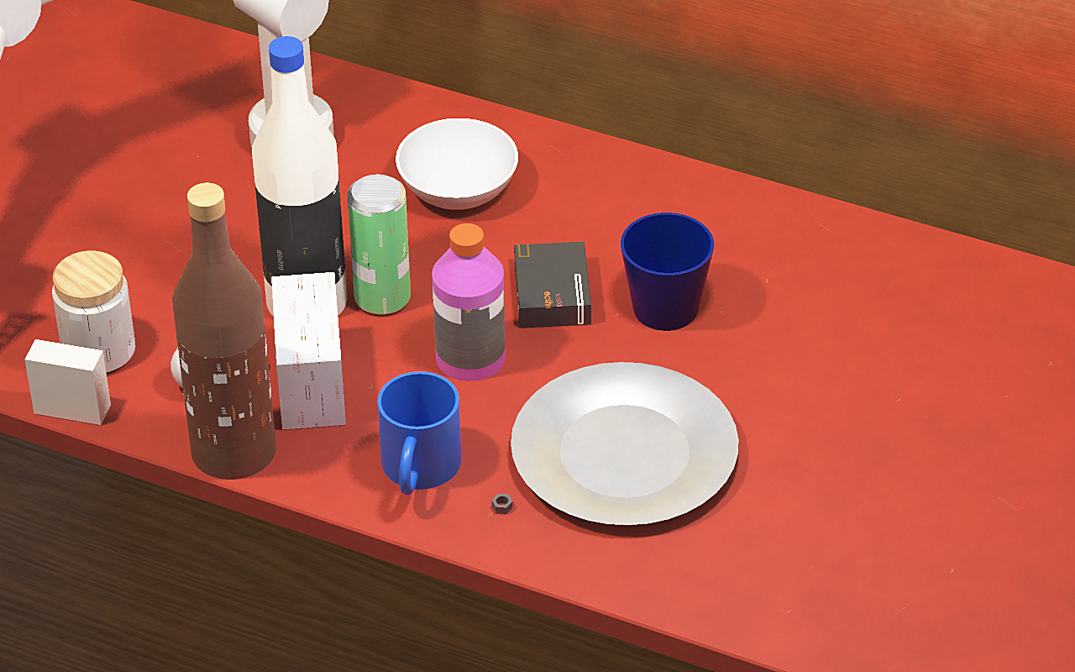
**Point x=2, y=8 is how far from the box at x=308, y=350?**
approximately 0.4 meters

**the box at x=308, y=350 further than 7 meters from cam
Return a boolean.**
false

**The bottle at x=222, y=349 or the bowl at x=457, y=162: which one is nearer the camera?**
the bottle

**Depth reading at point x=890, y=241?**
approximately 3.0 meters

